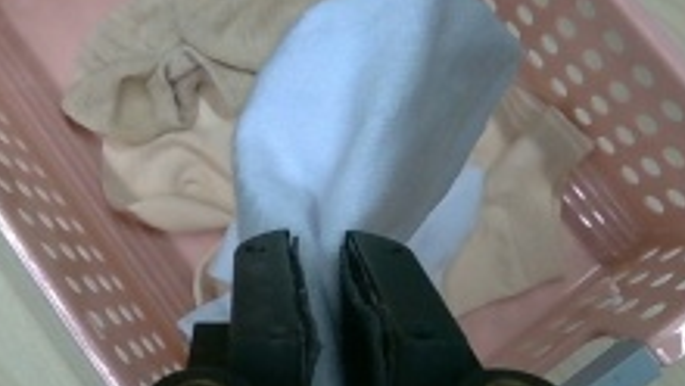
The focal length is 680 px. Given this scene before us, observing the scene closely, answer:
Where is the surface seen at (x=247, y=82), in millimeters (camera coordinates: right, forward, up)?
(-41, 287, 46)

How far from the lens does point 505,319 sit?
0.294 meters

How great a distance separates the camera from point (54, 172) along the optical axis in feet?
0.964

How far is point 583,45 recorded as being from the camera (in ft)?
0.850

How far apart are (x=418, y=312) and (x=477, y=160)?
0.223 meters

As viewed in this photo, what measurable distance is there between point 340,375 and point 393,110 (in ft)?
0.151

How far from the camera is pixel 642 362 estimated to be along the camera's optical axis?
215 millimetres

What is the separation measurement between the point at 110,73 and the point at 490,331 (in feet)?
0.645

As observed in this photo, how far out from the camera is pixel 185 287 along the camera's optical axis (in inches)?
11.48

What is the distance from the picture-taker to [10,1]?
0.307 metres

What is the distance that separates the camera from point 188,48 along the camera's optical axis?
0.285 m

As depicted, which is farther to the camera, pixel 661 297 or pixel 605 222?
pixel 605 222

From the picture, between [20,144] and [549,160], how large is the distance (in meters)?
0.221

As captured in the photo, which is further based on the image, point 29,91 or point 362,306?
point 29,91

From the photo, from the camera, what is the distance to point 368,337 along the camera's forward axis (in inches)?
3.31

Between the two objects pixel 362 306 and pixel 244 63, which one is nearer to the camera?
pixel 362 306

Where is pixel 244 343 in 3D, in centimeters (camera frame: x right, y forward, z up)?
(-1.1, 7.5, -1.7)

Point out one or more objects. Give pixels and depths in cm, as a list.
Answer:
- white cloth (362, 119): 11.6 cm
